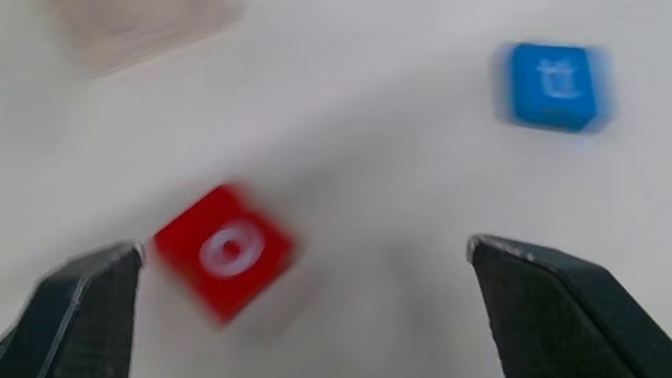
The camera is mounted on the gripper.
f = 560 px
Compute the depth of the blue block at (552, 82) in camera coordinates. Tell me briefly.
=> In this image, the depth of the blue block at (552, 82) is roughly 17.5 cm.
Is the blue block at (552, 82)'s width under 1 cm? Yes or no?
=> no
